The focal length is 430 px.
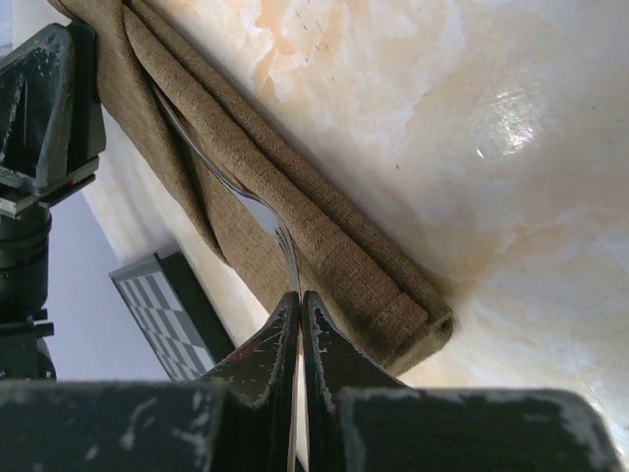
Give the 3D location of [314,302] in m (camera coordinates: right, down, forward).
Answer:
(0.000, 0.019, 0.125)

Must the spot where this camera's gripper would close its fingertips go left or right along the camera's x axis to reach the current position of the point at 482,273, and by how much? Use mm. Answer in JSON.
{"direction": "right", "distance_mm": 52}

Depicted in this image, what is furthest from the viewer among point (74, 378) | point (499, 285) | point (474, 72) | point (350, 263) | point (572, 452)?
point (74, 378)

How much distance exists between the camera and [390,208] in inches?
5.40

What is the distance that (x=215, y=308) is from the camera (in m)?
0.34

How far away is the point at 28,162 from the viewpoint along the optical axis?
0.761ft

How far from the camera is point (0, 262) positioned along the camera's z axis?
0.27 m

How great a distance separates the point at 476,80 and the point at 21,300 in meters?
0.32

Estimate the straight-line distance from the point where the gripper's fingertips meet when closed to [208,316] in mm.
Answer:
211

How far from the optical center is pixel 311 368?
0.08m

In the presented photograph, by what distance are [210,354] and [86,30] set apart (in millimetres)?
235

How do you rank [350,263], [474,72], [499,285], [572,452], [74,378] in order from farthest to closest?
1. [74,378]
2. [350,263]
3. [499,285]
4. [474,72]
5. [572,452]

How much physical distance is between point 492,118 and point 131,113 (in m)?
0.18

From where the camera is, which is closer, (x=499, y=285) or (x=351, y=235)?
(x=499, y=285)

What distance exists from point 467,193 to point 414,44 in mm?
40

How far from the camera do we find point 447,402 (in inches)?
1.28

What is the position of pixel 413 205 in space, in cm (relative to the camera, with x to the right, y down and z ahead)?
(3.0, -0.9, 12.9)

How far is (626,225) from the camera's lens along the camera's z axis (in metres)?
0.09

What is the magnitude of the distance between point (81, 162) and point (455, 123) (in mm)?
238

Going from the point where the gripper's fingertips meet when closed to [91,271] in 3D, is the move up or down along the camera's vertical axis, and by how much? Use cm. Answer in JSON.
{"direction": "down", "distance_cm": 3.1}

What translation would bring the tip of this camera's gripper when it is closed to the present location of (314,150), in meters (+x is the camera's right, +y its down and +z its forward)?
(0.004, -0.052, 0.004)

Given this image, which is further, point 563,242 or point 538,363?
point 538,363

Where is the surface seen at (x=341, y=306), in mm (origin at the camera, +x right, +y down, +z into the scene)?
(9, 23, 140)

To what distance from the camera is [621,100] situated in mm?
77

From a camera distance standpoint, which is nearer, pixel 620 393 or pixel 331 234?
pixel 620 393

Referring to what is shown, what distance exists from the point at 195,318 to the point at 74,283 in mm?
369

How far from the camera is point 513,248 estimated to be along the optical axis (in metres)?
0.11
